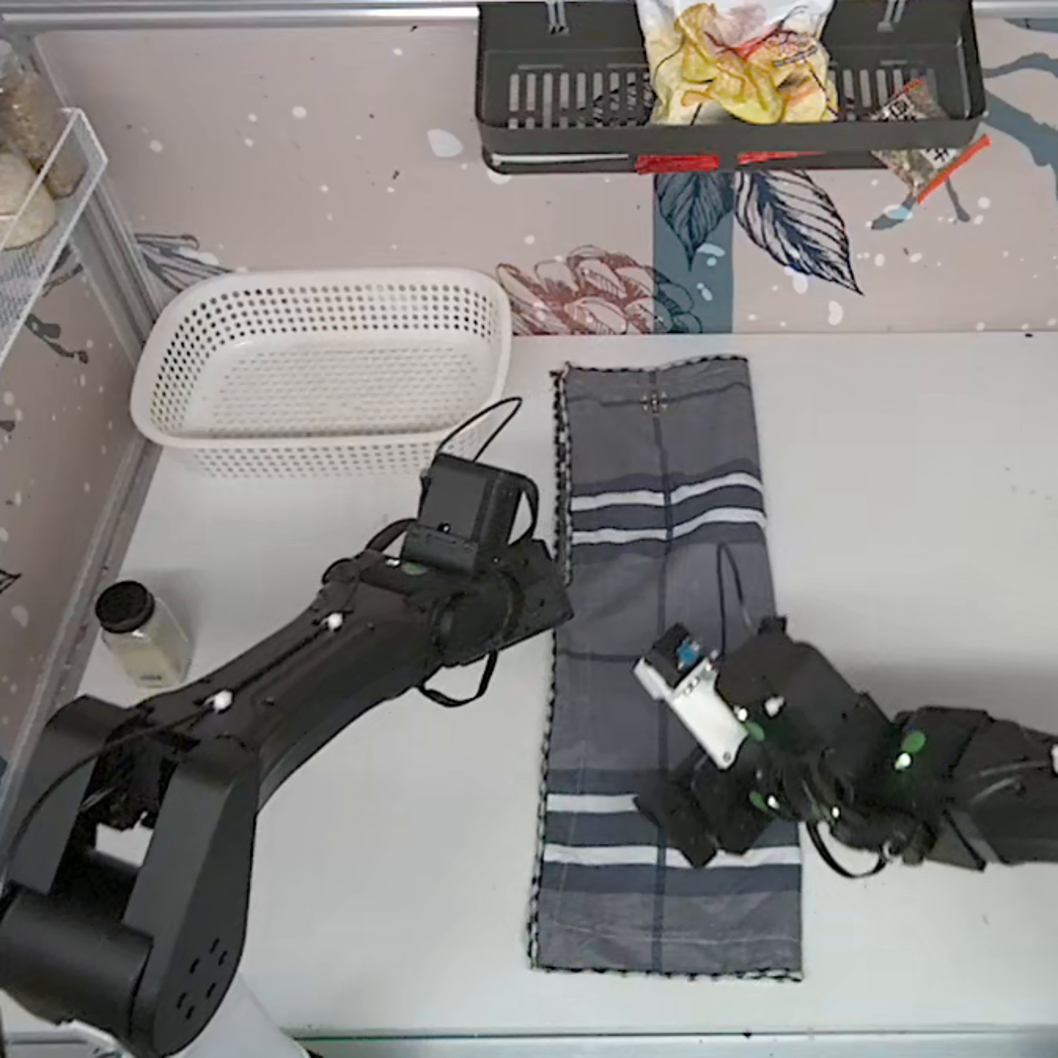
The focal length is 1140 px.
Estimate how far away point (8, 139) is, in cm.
85.1
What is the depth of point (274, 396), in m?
1.201
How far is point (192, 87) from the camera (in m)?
1.056
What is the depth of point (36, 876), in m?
0.467
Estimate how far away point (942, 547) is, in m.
1.070
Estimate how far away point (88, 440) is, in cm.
117.0
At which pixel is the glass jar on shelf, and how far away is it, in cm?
(25, 110), 86.2 cm
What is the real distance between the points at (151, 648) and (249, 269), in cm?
44.2
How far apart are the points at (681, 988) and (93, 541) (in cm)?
72.8
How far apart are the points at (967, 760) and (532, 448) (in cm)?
63.9
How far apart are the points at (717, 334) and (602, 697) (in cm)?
46.3
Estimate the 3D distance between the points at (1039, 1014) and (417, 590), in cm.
55.4
